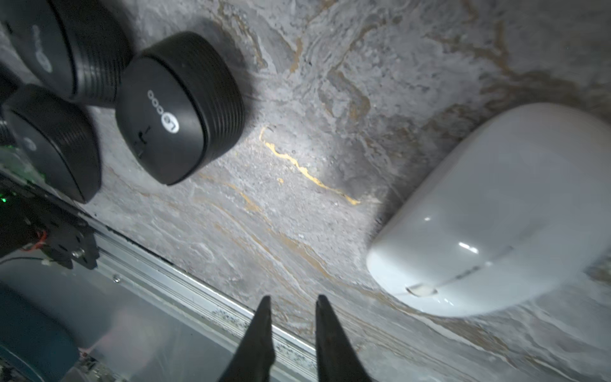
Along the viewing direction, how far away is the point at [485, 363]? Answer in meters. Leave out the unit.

0.153

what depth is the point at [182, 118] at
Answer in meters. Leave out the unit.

0.109

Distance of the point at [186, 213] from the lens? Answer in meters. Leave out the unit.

0.179

